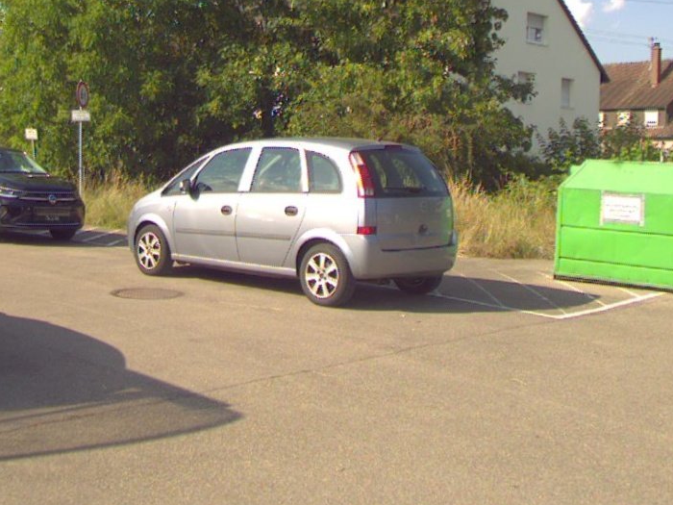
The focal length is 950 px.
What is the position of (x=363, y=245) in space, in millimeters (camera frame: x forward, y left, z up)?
(9174, -234, 68)

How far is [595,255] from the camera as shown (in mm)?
12384

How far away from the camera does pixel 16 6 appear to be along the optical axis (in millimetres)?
26381

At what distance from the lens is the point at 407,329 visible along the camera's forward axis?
8.36m

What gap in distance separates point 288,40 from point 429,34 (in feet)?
14.1

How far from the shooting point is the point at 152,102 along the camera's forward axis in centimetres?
2862

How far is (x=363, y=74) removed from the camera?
74.9ft

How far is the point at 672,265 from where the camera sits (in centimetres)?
1199

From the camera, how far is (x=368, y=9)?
82.7 ft

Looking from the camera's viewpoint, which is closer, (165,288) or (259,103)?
(165,288)

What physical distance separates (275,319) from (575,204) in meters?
5.38

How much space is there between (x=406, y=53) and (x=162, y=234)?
1339cm

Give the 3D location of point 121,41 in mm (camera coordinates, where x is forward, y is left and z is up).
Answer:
(25759, 5914, 5627)

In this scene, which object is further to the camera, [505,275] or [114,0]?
[114,0]

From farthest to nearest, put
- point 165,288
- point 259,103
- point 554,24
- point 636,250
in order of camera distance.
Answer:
point 554,24, point 259,103, point 636,250, point 165,288

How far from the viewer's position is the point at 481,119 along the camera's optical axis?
22.2 meters

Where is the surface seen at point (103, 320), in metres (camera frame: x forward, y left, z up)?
(7.94, 1.97, -0.57)

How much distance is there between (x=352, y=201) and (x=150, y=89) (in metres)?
17.4

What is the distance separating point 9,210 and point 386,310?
7016 mm

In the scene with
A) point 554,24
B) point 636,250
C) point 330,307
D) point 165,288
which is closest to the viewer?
point 330,307

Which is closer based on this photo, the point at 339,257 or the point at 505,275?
the point at 339,257

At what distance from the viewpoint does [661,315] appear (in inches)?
390

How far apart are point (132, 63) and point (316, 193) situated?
18.7 meters
